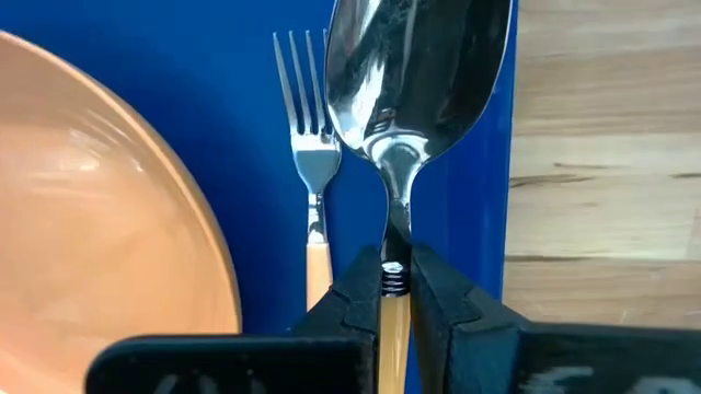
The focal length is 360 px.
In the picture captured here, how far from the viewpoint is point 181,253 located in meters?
0.198

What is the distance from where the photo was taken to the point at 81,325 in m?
0.229

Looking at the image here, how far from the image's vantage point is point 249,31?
16.3 cm

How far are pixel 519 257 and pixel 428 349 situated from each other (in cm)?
12.0

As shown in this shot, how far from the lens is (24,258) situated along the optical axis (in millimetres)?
222

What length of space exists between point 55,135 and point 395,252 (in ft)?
0.662

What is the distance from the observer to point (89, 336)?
0.231 metres

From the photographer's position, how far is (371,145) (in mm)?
103

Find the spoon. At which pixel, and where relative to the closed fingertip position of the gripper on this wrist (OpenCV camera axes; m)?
(422,66), offset (0.008, -0.055, -0.012)

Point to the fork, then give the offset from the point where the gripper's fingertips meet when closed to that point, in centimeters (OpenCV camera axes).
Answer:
[312,164], offset (-3.1, -3.4, 5.9)

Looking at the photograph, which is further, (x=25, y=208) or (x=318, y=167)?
(x=25, y=208)

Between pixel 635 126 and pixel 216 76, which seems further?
pixel 216 76

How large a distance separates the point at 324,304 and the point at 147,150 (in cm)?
14.7

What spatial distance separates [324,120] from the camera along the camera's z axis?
16.5 centimetres

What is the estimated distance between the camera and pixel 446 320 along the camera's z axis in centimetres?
6.2

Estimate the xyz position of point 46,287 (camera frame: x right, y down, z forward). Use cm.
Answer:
(-19.8, 5.7, 22.5)

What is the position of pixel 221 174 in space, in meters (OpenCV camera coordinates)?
(-0.071, -0.013, 0.188)

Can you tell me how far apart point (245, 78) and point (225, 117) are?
0.075 feet

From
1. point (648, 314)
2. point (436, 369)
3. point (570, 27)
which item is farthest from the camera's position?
point (648, 314)
